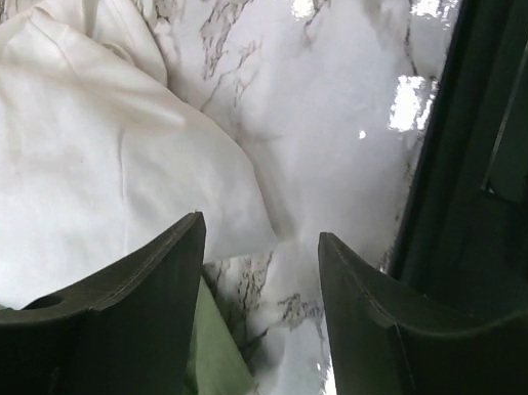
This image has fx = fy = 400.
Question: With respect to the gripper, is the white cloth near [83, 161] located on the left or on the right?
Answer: Left.

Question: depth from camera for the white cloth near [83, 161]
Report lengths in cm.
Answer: About 18.2 cm.

